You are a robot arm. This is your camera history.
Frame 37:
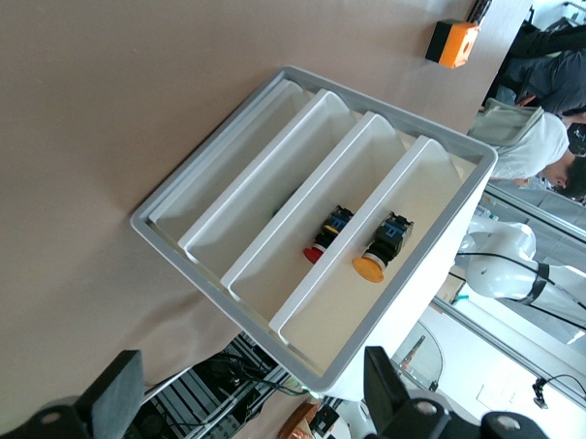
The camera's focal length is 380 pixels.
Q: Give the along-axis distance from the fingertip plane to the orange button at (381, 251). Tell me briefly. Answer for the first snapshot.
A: 10.2in ahead.
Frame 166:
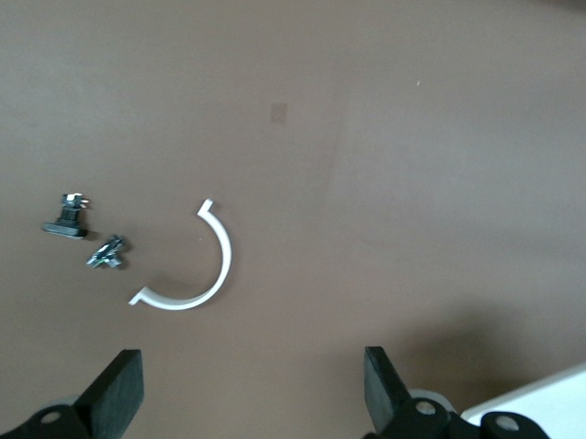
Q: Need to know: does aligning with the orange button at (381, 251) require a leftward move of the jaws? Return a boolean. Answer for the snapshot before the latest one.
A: False
